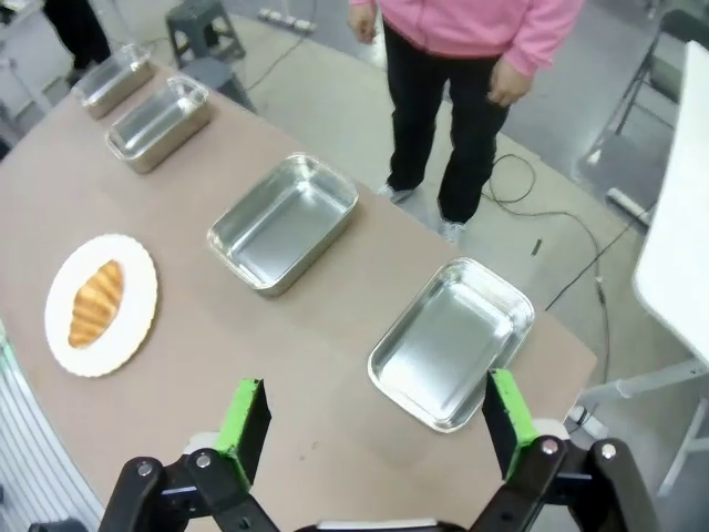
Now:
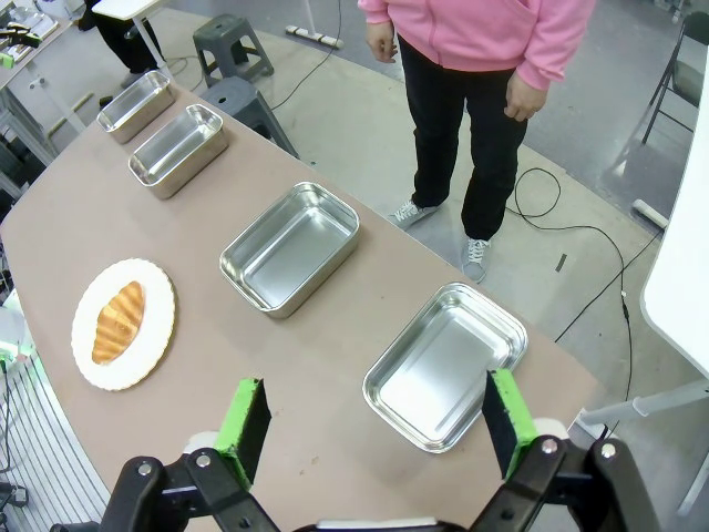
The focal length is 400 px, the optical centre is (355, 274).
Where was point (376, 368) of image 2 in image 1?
[380, 346]
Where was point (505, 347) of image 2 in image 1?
[507, 325]
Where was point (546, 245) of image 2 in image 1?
[521, 230]
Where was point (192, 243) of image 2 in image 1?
[174, 218]
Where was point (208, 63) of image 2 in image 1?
[180, 45]
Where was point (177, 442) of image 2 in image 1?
[164, 432]
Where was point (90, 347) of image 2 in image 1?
[66, 331]
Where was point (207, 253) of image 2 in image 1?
[193, 227]
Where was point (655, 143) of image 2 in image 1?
[629, 135]
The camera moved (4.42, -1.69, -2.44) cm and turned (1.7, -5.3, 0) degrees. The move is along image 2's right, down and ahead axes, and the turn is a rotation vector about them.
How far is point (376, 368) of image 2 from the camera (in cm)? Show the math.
Match in image 1: (380, 346)
Lens distortion: small
With the camera's turn undone = (380, 346) rotated by (-1.7, 5.3, 0) degrees = (418, 359)
Shift in x = 418 - 376 = 42 px
Pixels from centre = 418 - 355 = 63 px
Depth = (focal length * move right - pixels from centre * move ahead) / shift = (400 * 4.42 - 63 * (-2.44)) / 42 = (1768 - (-153.72)) / 42 = 1921.72 / 42 = 45.8 cm
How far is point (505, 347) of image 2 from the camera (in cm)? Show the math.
Match in image 1: (507, 325)
Lens distortion: too large to triangulate
Depth ~ 47.8 cm
